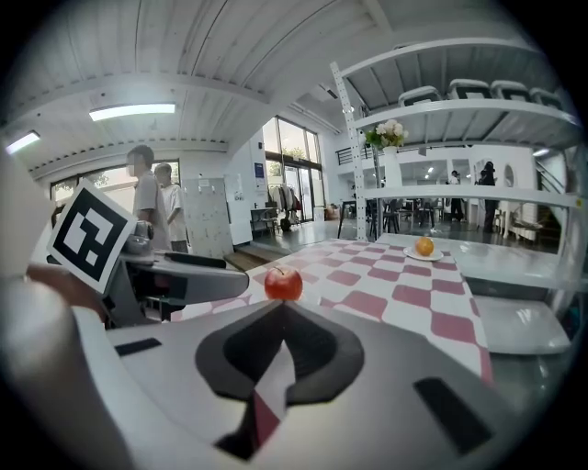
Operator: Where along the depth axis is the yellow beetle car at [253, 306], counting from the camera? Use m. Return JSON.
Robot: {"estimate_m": null}
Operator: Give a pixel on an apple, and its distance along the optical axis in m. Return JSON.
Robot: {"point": [283, 284], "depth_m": 0.25}
